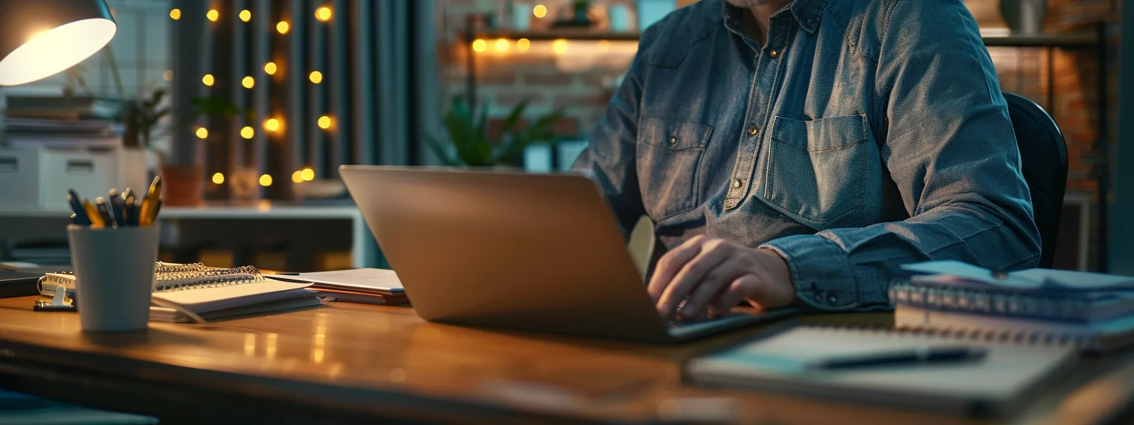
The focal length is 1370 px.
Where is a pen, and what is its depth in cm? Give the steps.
Pixel: (902, 357)
Endpoints: (809, 366), (983, 350)
Span in the image = sqrt((983 - 809)^2 + (366 - 350)^2) = 175 px
Physical span ≈ 12.2 cm
Distance from the camera = focal length * physical span / span in the image = 1370 * 12.2 / 175 = 95.5 cm
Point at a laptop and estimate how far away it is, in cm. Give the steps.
Pixel: (516, 254)
Endpoints: (339, 172), (781, 315)
Span in the image = sqrt((781 - 339)^2 + (315 - 172)^2) = 465 px
Physical span ≈ 39.1 cm
Distance from the camera = focal length * physical span / span in the image = 1370 * 39.1 / 465 = 115.2 cm
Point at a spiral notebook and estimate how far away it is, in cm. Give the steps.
Pixel: (890, 383)
Endpoints: (690, 363), (1064, 370)
Span in the image = sqrt((1064 - 690)^2 + (370 - 363)^2) = 374 px
Physical span ≈ 25.7 cm
Distance from the camera = focal length * physical span / span in the image = 1370 * 25.7 / 374 = 94.1 cm
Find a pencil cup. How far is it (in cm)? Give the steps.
Pixel: (114, 276)
Endpoints: (112, 331), (114, 228)
Span in the image = sqrt((114 - 112)^2 + (331 - 228)^2) = 103 px
Physical span ≈ 9.2 cm
Distance from the camera = focal length * physical span / span in the image = 1370 * 9.2 / 103 = 122.4 cm
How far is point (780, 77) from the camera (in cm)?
184.2
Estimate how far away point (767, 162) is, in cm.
179.0
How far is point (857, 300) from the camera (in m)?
1.343
